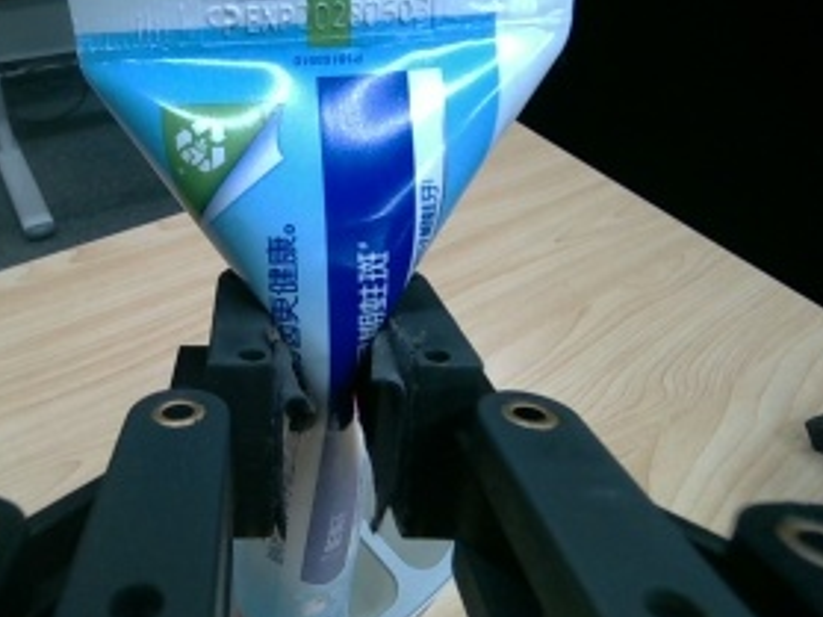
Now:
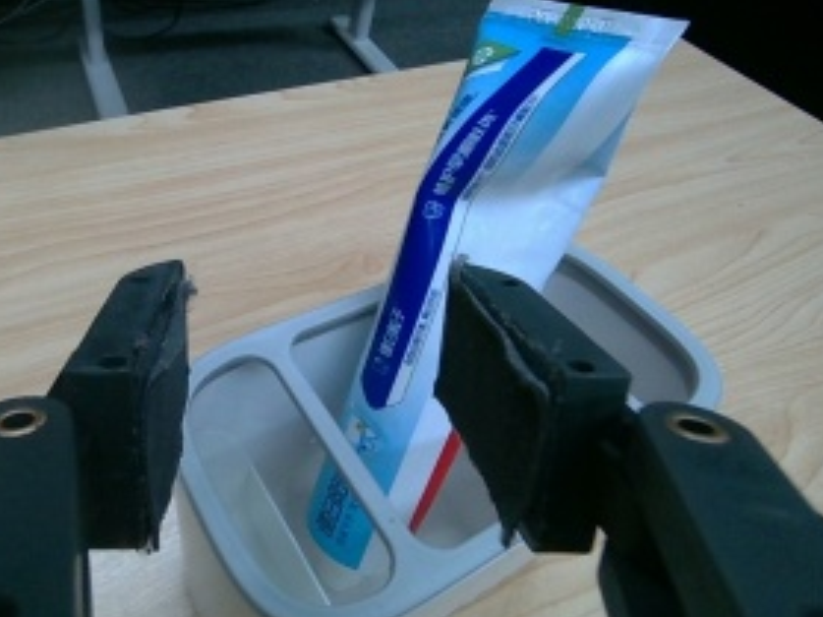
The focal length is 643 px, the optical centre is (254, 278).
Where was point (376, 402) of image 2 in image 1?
hidden
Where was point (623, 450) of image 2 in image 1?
on the gripper
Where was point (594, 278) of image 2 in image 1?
hidden
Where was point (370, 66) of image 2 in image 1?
hidden
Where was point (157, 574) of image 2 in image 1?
out of view
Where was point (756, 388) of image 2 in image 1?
hidden
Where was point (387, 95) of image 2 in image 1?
hidden
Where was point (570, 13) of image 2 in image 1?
moved
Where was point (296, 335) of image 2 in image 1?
hidden
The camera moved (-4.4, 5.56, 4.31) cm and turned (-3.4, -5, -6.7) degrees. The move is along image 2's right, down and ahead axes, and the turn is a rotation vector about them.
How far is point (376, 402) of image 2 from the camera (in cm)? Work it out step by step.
Same point in image 1: hidden, so can't triangulate
Depth by eye ~ 18.5 cm
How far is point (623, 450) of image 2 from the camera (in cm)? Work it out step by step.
Same point in image 1: it moves with the camera, so can't triangulate
Depth by eye ~ 7.0 cm
